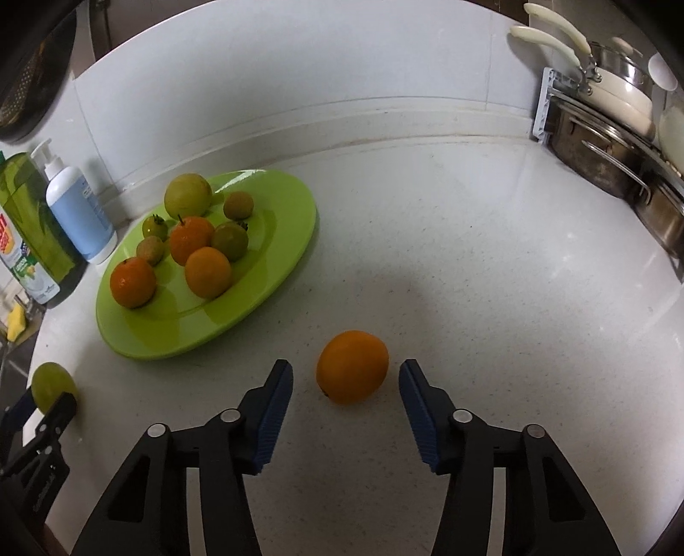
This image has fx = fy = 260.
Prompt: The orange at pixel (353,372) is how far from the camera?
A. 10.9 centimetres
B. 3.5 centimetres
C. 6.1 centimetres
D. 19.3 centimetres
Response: A

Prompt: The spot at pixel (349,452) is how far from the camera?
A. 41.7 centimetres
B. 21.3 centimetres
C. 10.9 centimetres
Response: C

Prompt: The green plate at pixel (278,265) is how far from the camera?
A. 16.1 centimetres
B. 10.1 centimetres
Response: A

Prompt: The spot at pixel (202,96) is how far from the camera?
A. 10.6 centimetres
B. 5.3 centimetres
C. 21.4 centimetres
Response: C

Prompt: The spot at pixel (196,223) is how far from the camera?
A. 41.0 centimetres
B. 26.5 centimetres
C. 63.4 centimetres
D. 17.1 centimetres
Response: D

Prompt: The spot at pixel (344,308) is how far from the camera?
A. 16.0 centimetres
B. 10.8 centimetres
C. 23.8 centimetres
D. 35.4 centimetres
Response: A

